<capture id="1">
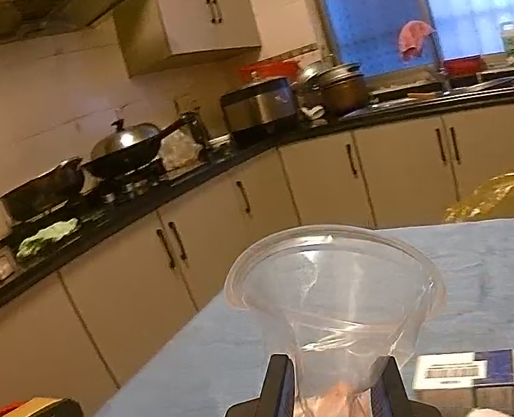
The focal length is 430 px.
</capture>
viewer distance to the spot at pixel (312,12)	214 cm
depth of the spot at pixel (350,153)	170 cm
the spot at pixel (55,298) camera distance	97 cm
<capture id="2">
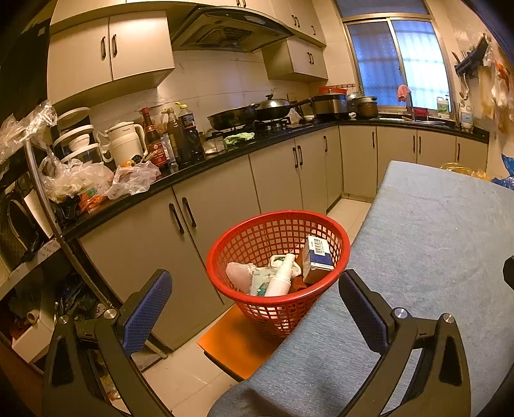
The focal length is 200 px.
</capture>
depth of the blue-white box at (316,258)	26 cm
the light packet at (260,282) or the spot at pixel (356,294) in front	The spot at pixel (356,294)
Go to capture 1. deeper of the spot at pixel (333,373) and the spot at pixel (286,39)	The spot at pixel (286,39)
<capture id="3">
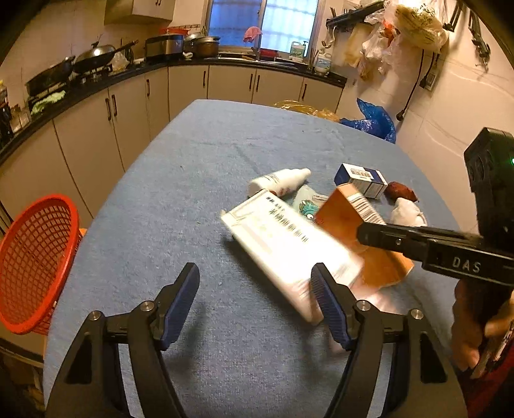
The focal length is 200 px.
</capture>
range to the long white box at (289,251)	15 cm
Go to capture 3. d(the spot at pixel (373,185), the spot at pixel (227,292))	25 cm
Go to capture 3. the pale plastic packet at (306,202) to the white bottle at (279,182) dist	4 cm
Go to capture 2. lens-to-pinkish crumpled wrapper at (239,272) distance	29 cm
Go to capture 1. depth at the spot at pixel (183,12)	181 cm
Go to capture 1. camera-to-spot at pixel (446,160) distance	150 cm
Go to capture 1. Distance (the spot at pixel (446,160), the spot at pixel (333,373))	157 cm
